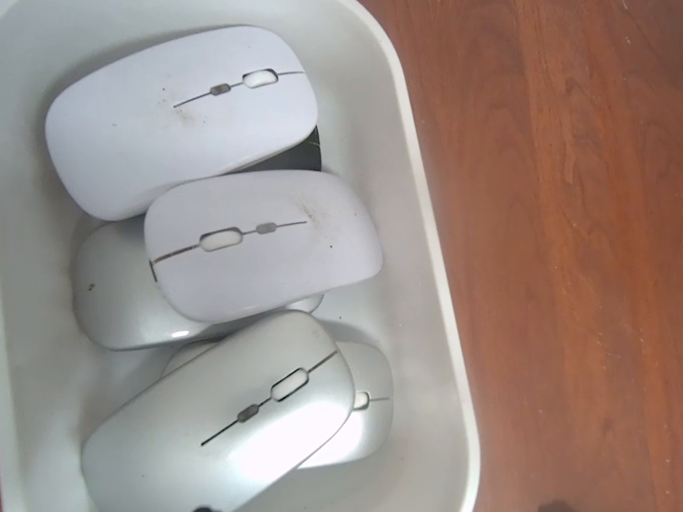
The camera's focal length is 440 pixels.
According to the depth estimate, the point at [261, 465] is 0.175 metres from the camera.
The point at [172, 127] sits 0.187 metres from the camera.
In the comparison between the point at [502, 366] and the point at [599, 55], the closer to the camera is the point at [502, 366].
